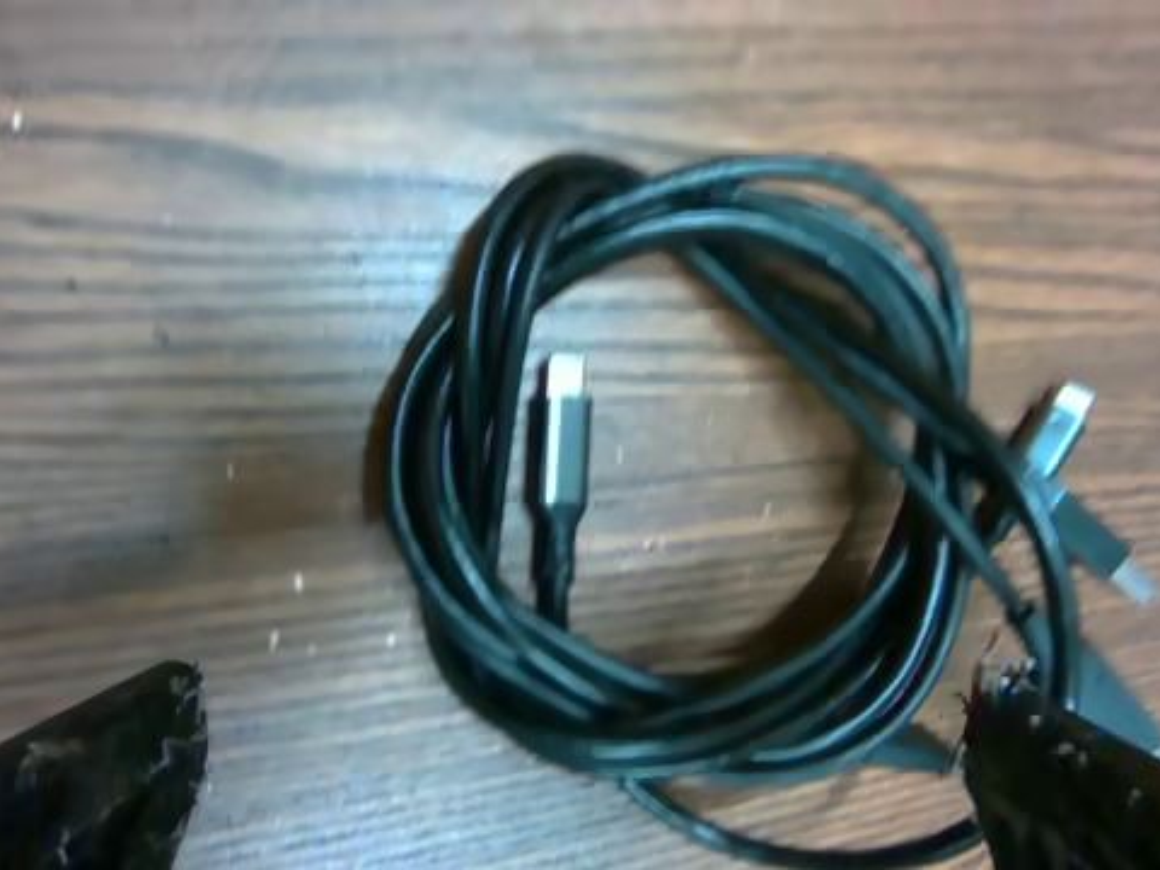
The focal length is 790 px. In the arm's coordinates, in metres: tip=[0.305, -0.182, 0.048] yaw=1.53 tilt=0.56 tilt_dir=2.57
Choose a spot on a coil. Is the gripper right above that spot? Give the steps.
Coil: pixel (694, 523)
Where the gripper would land: (516, 637)
Error right in the image ~ 0.041 m
Error up in the image ~ 0.018 m
Image right, in the arm's axes = (cos(yaw), sin(yaw)) = (cos(1.53), sin(1.53)) = (0.041, 0.999)
Image up, in the arm's axes = (-sin(yaw), cos(yaw)) = (-0.999, 0.041)
Move = error right * image right + error up * image up = 0.041 * (0.041, 0.999) + 0.018 * (-0.999, 0.041) = (-0.016, 0.042) m
Target = tip + move = (0.305, -0.182) + (-0.016, 0.042) = (0.289, -0.140) m
Length of the move = sqrt((-0.016)**2 + 0.042**2) = 0.045 m
Lined up (within 0.02 m)? 0.045 >= 0.02, so no
